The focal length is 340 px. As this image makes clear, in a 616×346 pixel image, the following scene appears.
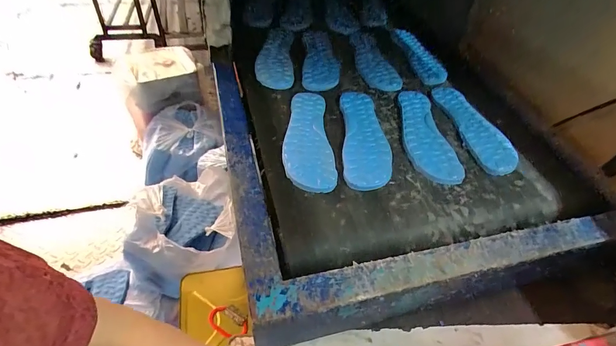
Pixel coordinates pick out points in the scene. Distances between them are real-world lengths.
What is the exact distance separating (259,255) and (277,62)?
43.9cm

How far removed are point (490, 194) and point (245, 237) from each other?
37.8 cm

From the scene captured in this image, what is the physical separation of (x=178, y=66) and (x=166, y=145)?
1.136ft

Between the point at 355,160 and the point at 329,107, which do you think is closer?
the point at 355,160

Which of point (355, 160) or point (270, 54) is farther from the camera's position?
point (270, 54)

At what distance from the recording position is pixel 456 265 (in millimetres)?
416

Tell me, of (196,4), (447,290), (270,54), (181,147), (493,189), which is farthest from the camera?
(196,4)

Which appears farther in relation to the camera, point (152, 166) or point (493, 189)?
point (152, 166)

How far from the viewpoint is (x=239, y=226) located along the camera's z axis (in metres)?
0.440

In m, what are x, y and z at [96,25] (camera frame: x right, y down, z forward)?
(-1.252, -0.872, 2.073)

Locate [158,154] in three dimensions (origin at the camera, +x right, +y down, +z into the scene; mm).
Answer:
(-538, -65, 1233)

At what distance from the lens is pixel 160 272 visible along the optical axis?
82.5 cm

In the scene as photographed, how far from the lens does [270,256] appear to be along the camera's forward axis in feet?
1.333

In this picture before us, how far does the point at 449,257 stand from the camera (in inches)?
16.81

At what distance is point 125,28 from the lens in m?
1.875

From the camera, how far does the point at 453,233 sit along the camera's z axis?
47.8 cm

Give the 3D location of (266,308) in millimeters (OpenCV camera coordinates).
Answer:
(-45, 147, 363)

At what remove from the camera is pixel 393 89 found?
715mm

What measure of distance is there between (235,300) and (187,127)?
2.656 feet

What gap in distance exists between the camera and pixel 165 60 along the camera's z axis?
1.369 meters

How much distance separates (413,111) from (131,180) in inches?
51.13

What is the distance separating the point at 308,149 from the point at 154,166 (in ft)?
3.036

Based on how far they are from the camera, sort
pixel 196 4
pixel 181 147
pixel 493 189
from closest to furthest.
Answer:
pixel 493 189
pixel 181 147
pixel 196 4
